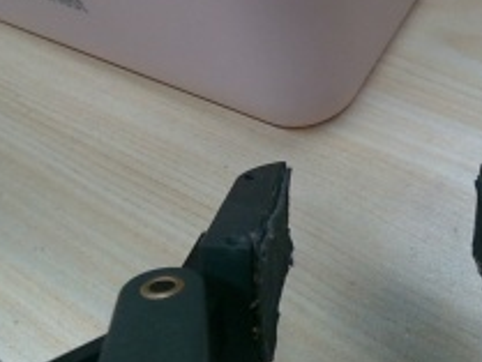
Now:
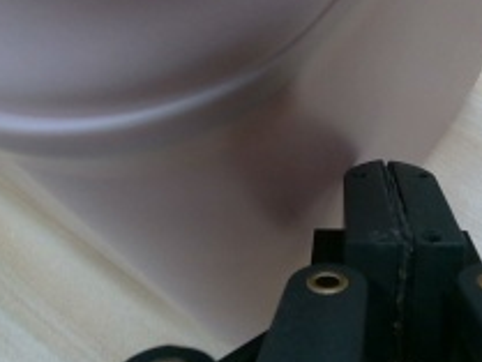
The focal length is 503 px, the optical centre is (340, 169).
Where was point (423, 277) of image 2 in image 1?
on the gripper
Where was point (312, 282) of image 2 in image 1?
on the gripper
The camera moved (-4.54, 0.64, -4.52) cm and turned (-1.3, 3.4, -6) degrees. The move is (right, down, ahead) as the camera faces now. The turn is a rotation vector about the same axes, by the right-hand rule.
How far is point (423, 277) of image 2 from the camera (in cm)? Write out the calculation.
Same point in image 1: it moves with the camera, so can't triangulate
Depth ≈ 7.8 cm
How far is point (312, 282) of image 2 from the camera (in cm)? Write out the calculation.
Same point in image 1: it moves with the camera, so can't triangulate
Depth ≈ 7.3 cm
